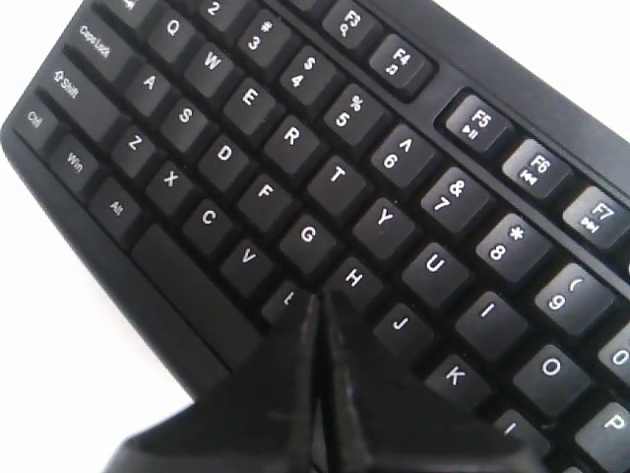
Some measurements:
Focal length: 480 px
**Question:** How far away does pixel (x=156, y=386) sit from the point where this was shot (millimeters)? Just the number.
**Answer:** 182

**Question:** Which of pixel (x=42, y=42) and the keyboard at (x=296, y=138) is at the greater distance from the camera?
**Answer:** pixel (x=42, y=42)

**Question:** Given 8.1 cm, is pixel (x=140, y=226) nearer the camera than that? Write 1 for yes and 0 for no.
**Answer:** 0

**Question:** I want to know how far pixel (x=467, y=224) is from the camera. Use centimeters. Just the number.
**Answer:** 13.3

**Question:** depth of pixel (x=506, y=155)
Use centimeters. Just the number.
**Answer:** 13.2

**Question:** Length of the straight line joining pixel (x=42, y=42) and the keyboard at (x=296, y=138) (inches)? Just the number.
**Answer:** 4.9

